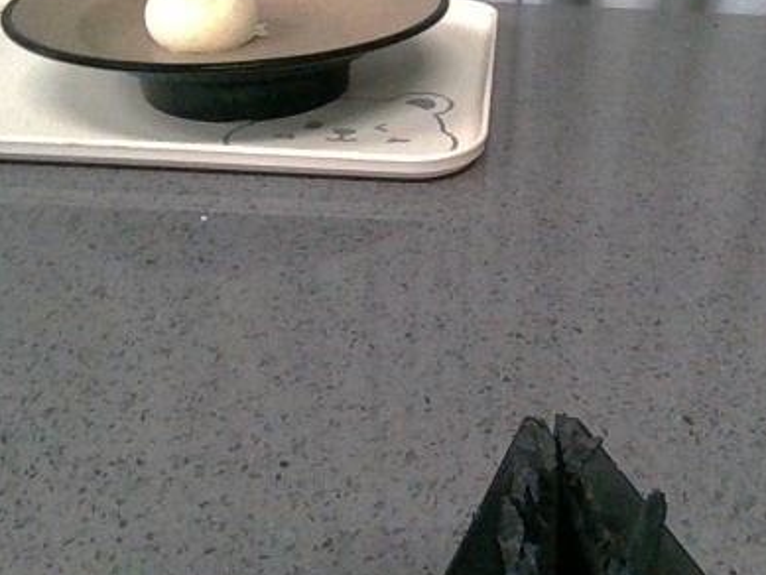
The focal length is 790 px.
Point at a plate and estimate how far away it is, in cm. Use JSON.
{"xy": [331, 6], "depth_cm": 47.0}
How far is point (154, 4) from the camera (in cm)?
40.3
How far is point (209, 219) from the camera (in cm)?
31.9
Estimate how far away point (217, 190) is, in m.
0.341
